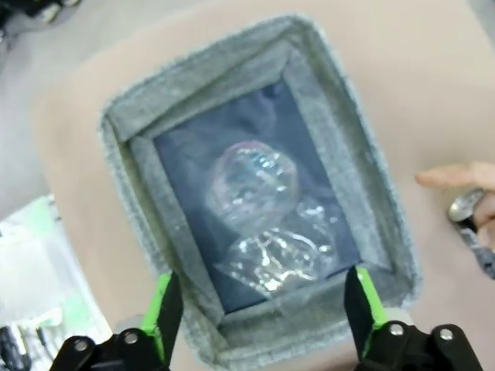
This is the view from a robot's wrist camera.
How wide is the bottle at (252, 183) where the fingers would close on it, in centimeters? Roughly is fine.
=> 9
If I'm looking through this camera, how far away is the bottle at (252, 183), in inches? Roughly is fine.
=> 14
